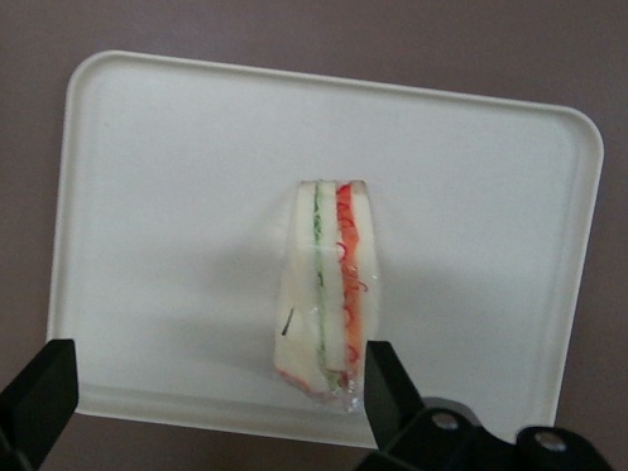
If I push the tray located at x=169, y=197 from its right side, will it move toward the centre or away from the centre of the photo?

away from the centre

If the left half of the photo were blacked out, could you still see the part of the tray located at x=169, y=197?

no

